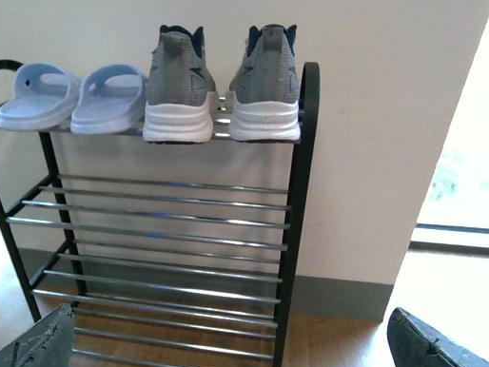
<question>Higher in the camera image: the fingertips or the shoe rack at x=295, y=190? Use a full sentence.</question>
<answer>In the camera image, the shoe rack at x=295, y=190 appears higher than the fingertips.</answer>
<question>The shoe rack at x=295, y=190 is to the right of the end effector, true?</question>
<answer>yes</answer>
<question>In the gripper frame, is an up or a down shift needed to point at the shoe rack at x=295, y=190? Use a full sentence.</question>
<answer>To aim directly at the shoe rack at x=295, y=190, the end effector must shift, in its own frame, down.</answer>
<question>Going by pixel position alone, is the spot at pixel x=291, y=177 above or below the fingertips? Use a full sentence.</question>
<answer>The spot at pixel x=291, y=177 appears above the fingertips in the picture.</answer>
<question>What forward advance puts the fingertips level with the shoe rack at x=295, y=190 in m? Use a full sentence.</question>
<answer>Counting only the direction the gripper points, the shoe rack at x=295, y=190 is ahead of the jaw tips by 0.384 m.</answer>
